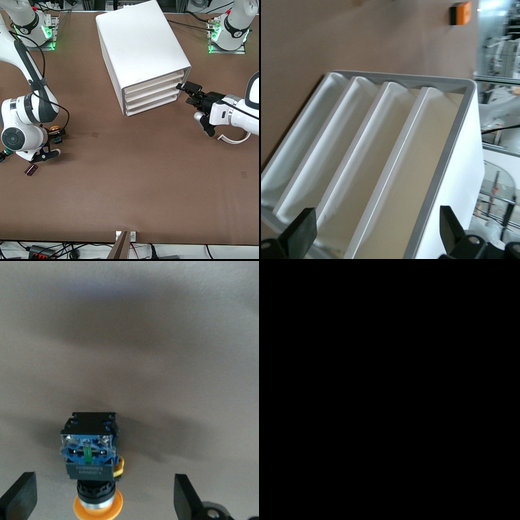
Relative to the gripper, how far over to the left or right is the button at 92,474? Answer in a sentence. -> I need to move sideways to line up with the button at 92,474, and the move is 0.010 m left.
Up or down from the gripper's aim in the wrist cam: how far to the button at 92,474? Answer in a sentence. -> In the wrist camera image, the vertical offset of the button at 92,474 from the gripper's pointing line is 0.004 m up.
